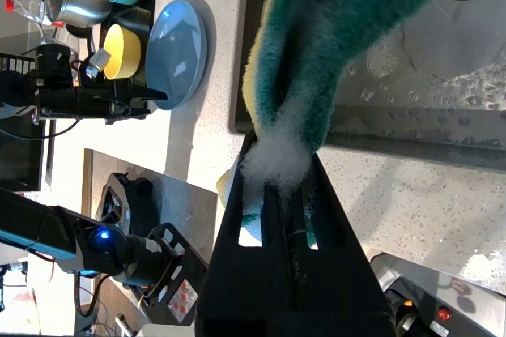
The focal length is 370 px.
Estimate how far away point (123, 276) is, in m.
0.649
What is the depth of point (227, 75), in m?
0.593
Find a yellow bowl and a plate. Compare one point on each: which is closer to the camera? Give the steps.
Yellow bowl: pixel (122, 45), depth ~ 80.2 cm
Plate: pixel (178, 37), depth ~ 70.6 cm
Comparison: 70.6 < 80.2
Closer to the camera: plate
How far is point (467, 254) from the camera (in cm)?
32.8
